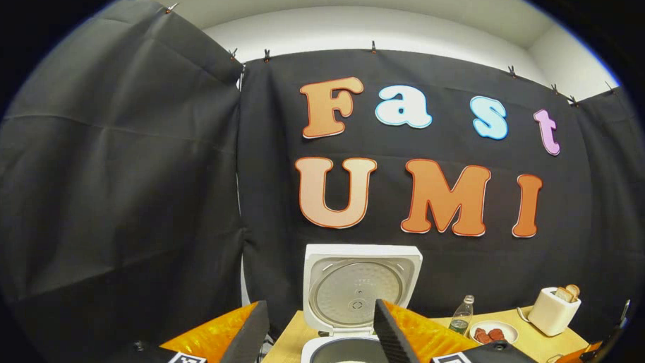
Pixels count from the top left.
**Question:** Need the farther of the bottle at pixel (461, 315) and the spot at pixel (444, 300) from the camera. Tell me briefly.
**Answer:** The spot at pixel (444, 300) is farther.

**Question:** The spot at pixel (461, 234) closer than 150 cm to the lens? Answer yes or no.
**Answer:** Yes.

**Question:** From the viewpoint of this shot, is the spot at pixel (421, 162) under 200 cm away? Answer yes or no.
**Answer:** Yes.

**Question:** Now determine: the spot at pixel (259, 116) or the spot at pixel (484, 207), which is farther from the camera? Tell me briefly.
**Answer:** The spot at pixel (259, 116) is further.

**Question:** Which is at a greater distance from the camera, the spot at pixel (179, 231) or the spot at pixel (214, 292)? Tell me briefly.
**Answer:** The spot at pixel (214, 292), by depth.

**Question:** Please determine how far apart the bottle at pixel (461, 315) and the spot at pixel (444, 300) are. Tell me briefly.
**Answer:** Straight line: 33.2 cm.

